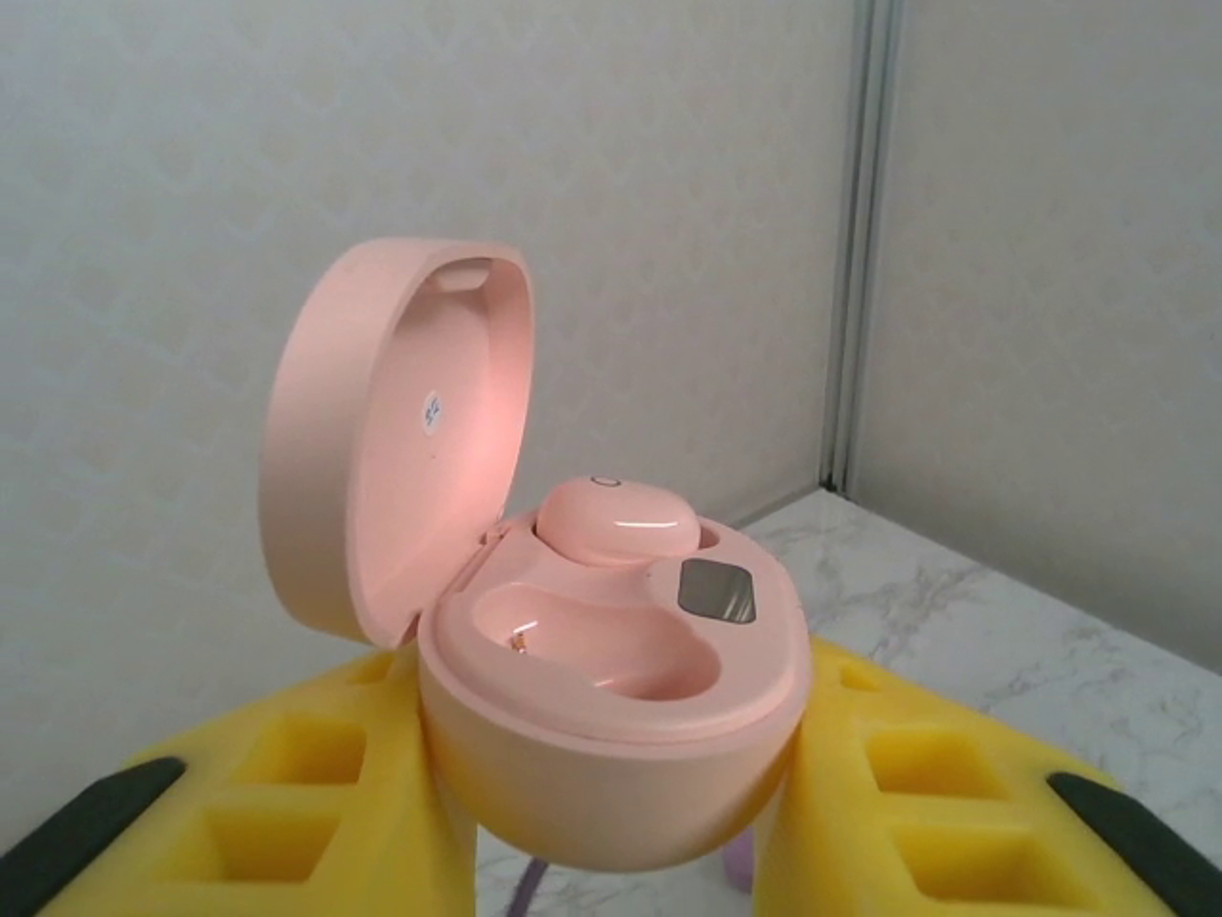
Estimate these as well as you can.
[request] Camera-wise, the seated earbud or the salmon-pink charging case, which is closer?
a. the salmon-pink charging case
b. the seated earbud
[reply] a
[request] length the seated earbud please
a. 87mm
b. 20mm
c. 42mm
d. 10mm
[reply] b
